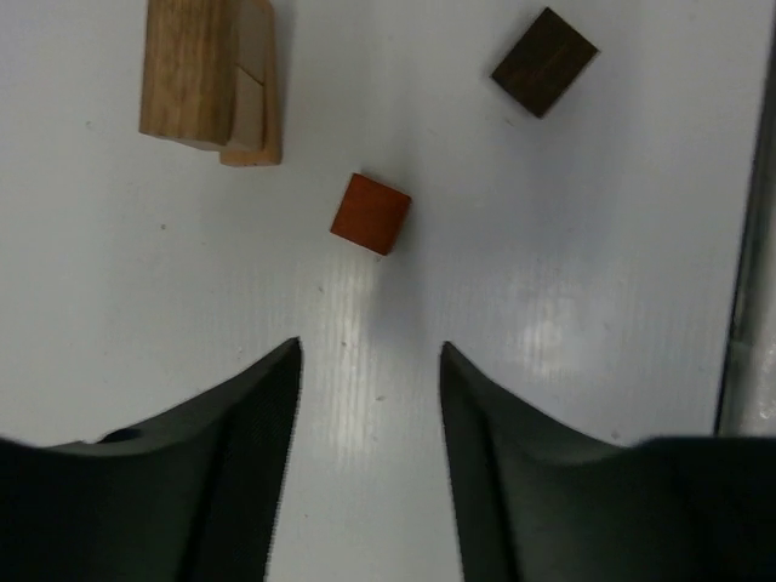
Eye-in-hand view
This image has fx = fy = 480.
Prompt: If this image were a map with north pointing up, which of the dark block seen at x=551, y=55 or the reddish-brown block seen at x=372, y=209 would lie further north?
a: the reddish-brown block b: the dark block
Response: b

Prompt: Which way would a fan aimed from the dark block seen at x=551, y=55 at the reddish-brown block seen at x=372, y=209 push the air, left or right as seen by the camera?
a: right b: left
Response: b

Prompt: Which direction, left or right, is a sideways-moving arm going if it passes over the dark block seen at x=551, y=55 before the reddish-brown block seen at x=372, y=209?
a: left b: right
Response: a

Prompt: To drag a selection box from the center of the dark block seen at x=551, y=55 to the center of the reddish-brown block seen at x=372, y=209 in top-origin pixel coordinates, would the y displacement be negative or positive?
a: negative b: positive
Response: b

